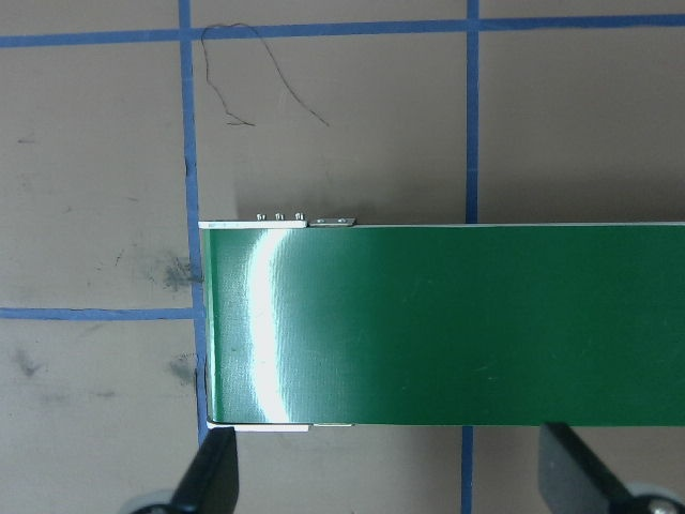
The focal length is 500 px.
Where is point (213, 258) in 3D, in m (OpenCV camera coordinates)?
(-0.100, 0.002, 0.369)

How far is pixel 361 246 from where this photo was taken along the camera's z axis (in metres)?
0.364

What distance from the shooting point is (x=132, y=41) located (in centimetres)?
42.3

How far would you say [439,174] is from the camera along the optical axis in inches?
16.64

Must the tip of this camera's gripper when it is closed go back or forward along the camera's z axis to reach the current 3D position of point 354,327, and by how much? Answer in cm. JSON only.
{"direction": "forward", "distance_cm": 20.9}

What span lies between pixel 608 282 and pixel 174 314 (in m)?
0.358

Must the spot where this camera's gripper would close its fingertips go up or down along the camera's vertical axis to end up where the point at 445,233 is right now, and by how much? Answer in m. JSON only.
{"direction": "up", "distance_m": 0.075}

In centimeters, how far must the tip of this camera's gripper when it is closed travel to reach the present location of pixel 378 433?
30.8

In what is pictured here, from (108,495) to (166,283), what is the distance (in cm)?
21.6

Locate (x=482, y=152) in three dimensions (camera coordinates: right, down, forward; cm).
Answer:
(11.4, -8.8, 41.9)

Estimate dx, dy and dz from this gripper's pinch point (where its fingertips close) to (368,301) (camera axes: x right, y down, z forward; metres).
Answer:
(0.004, -0.025, 0.207)

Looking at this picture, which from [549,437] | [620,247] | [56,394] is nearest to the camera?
[549,437]

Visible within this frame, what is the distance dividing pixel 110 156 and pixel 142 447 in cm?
26.8

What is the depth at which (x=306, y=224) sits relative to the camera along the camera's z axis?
0.364 meters

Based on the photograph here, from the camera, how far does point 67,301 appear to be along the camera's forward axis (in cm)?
45.1

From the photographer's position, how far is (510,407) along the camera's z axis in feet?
1.207

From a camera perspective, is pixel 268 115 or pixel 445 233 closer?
pixel 445 233

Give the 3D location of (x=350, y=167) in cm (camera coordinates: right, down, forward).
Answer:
(0.3, -7.6, 42.6)

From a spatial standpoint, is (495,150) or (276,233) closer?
(276,233)

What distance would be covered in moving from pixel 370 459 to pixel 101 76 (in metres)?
0.416

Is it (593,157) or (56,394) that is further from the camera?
(56,394)

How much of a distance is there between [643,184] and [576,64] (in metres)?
0.115

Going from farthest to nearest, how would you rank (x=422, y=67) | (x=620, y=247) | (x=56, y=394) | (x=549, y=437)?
1. (x=56, y=394)
2. (x=422, y=67)
3. (x=620, y=247)
4. (x=549, y=437)

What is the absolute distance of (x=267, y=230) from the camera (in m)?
0.365

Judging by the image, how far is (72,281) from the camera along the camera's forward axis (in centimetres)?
44.9

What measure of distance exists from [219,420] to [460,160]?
287 mm

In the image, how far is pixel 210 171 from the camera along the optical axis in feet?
1.418
